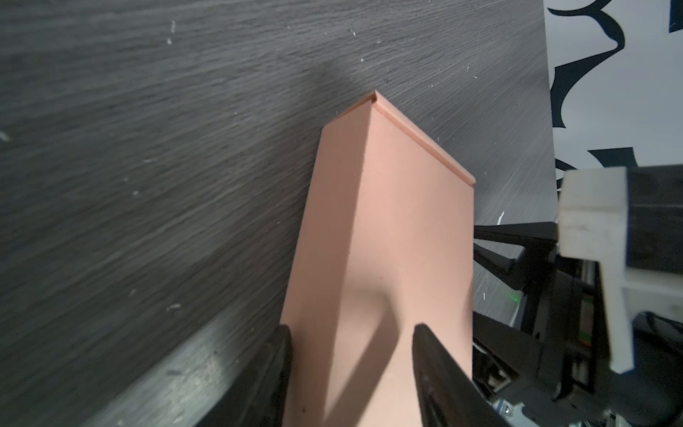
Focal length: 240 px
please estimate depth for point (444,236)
13.1 centimeters
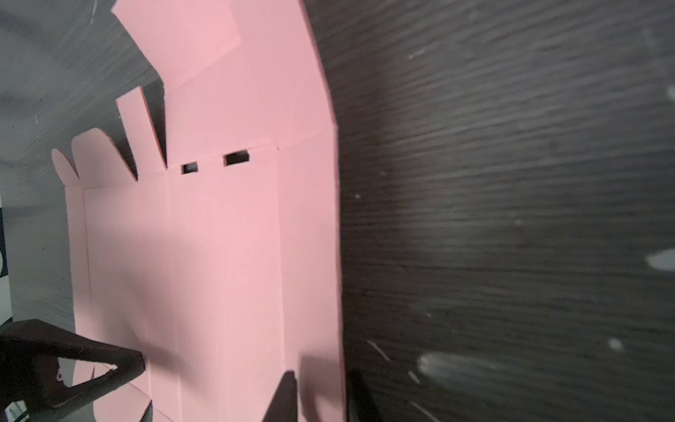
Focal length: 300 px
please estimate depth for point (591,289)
7.4 centimeters
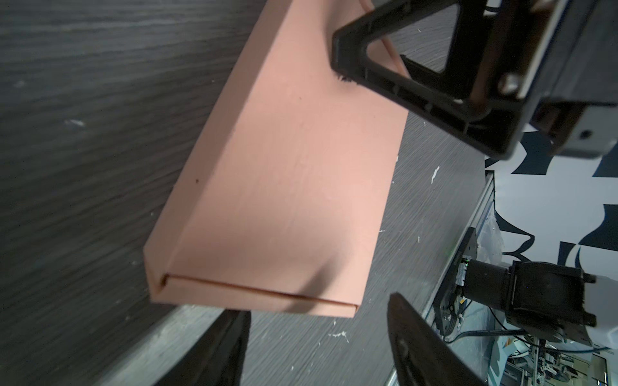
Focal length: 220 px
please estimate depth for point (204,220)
6.9 centimeters
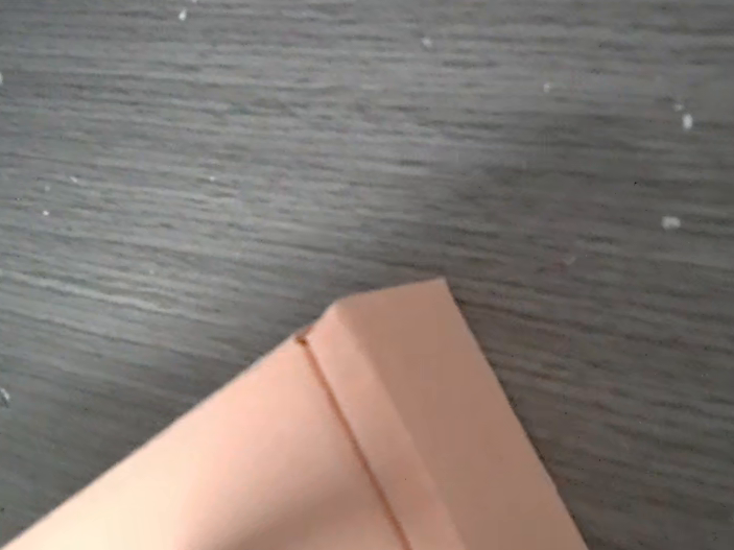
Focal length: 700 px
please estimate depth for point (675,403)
10.6 centimeters
